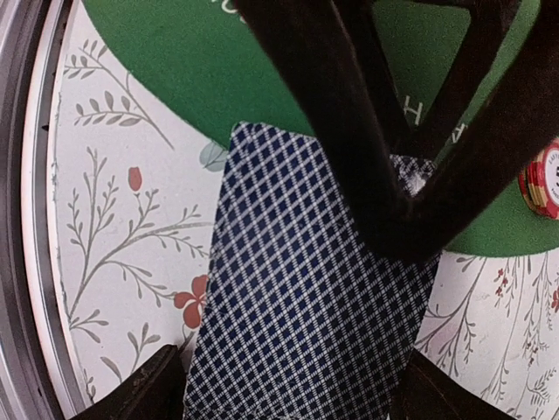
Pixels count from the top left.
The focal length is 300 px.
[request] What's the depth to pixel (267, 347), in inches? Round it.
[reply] roughly 3 in
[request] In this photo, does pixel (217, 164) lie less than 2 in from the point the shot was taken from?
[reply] no
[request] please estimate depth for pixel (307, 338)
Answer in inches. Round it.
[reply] roughly 3 in
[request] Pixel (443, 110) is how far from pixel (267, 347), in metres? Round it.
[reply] roughly 0.09 m
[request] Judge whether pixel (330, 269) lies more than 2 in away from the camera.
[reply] yes
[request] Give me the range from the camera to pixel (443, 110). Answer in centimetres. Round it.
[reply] roughly 8 cm
